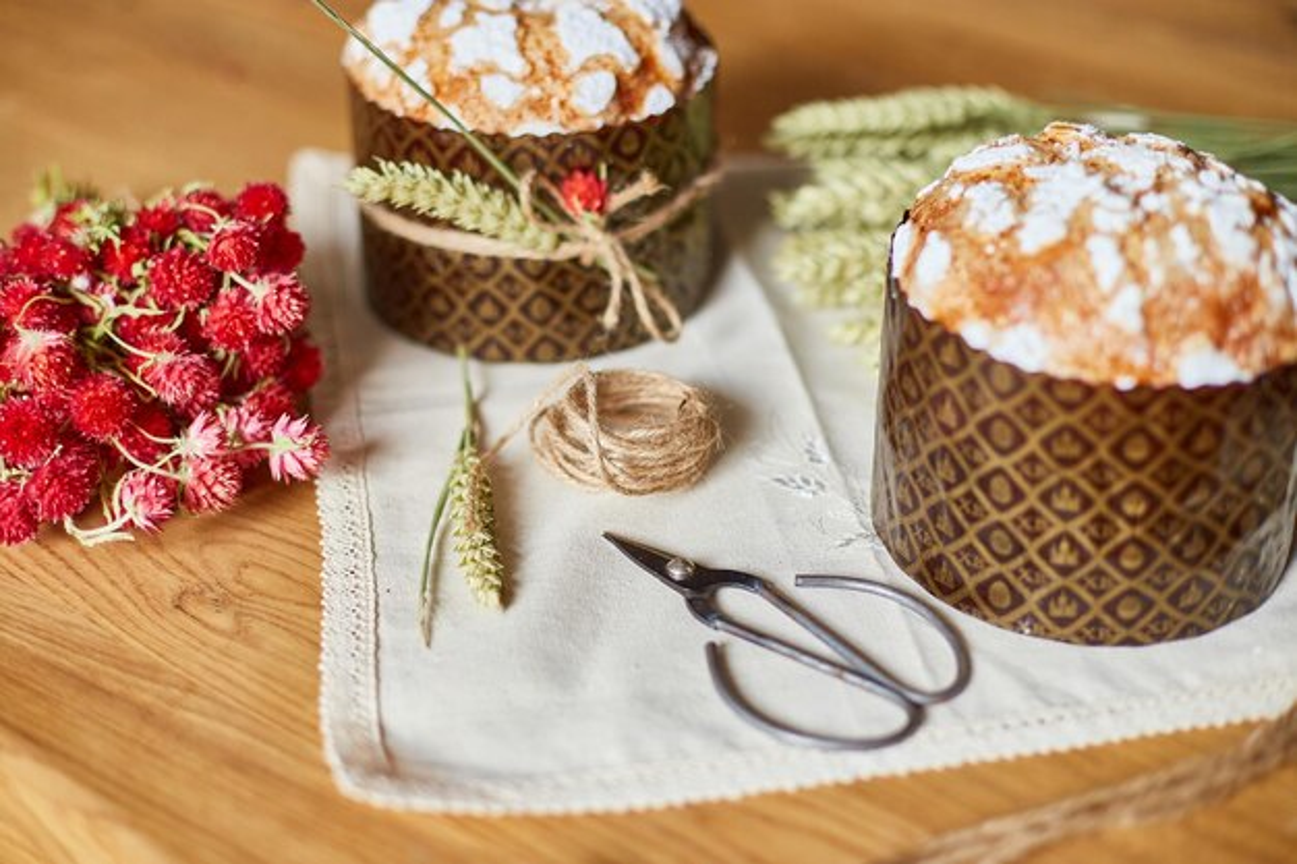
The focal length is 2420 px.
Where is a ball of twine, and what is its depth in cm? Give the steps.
Position in the image: (624, 432)
Endpoints: (498, 444), (719, 438)
Apparent size = sqrt((719 - 498)^2 + (444 - 438)^2) = 221 px
True size ≈ 7.2 cm
Depth = focal length * true size / apparent size = 2420 * 7.2 / 221 = 78.8 cm
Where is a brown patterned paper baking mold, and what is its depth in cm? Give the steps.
Position in the image: (537, 289)
Endpoints: (367, 272), (707, 202)
Apparent size = sqrt((707 - 367)^2 + (272 - 202)^2) = 347 px
True size ≈ 12.1 cm
Depth = focal length * true size / apparent size = 2420 * 12.1 / 347 = 84.4 cm
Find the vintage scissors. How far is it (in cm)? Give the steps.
Position in the image: (836, 666)
Endpoints: (603, 537), (947, 699)
Apparent size = sqrt((947 - 603)^2 + (699 - 537)^2) = 380 px
True size ≈ 11.4 cm
Depth = focal length * true size / apparent size = 2420 * 11.4 / 380 = 72.6 cm
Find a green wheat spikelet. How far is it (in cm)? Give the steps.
Position in the image: (904, 114)
Endpoints: (773, 125), (1032, 104)
Apparent size = sqrt((1032 - 773)^2 + (125 - 104)^2) = 260 px
True size ≈ 9.8 cm
Depth = focal length * true size / apparent size = 2420 * 9.8 / 260 = 91.2 cm
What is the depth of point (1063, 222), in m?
0.689
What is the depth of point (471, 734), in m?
0.696
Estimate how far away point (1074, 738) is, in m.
0.692
